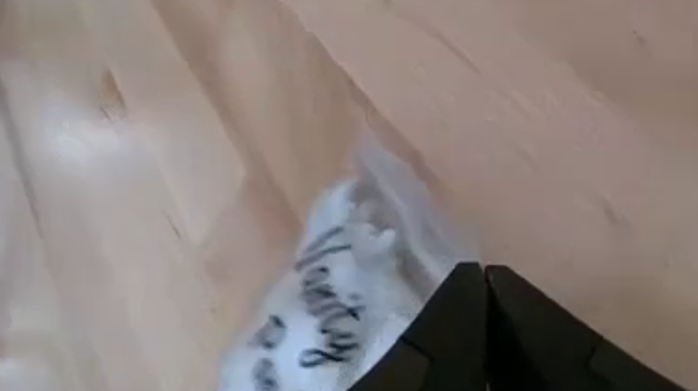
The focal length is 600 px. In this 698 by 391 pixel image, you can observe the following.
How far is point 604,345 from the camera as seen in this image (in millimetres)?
69

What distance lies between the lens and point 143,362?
251mm

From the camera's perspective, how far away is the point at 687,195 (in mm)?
123

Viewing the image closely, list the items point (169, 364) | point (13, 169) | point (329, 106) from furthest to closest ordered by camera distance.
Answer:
point (13, 169)
point (169, 364)
point (329, 106)

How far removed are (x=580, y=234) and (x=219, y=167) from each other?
0.479 ft

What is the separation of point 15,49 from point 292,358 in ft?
1.129

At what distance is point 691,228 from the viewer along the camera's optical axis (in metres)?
0.121

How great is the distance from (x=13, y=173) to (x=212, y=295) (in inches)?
8.10

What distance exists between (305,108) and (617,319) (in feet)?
0.413

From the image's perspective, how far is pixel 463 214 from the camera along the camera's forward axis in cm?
16.1

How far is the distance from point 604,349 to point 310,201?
0.141m

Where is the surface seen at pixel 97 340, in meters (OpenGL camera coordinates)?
(-0.108, -0.063, -0.278)

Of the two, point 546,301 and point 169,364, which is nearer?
point 546,301

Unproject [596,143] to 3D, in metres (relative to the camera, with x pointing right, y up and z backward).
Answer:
(0.060, 0.013, -0.139)

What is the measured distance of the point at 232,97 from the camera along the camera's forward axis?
0.791 feet

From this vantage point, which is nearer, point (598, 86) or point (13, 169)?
point (598, 86)

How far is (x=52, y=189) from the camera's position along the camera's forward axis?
0.333 m

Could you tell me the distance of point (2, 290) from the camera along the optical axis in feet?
1.160

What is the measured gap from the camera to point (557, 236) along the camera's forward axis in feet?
0.465

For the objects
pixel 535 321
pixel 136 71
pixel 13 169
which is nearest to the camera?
pixel 535 321

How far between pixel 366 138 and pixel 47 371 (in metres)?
0.211

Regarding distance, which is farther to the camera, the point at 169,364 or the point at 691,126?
the point at 169,364

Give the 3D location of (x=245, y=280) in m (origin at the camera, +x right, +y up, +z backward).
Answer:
(-0.035, -0.030, -0.217)
